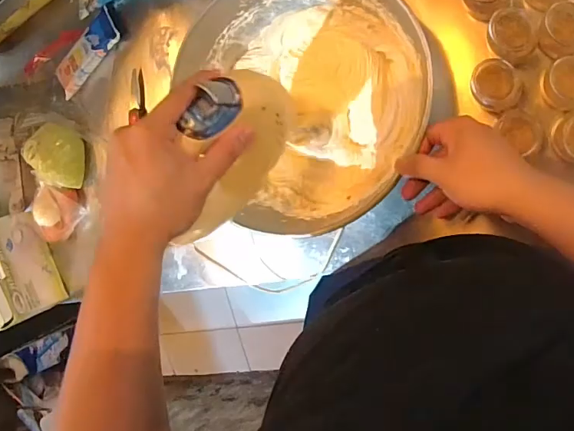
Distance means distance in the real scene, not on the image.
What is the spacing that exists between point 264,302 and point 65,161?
992 millimetres

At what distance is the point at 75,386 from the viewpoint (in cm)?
34.5

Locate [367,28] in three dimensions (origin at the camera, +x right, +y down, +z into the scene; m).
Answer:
(0.091, -0.225, 0.531)

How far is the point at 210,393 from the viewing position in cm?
161.2

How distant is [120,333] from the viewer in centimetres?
36.3

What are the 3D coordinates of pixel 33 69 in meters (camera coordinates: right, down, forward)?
(-0.546, -0.317, 0.872)

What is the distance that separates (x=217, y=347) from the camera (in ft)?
5.777

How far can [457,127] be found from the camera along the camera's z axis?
42.0 centimetres

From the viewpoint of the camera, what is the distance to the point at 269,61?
1.986 ft

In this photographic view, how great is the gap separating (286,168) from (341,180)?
8.1 centimetres

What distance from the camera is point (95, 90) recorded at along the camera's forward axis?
0.818m

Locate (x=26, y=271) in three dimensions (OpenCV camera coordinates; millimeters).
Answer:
(-550, 101, 877)

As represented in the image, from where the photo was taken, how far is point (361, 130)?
558 mm

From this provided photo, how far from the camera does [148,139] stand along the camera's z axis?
15.03 inches
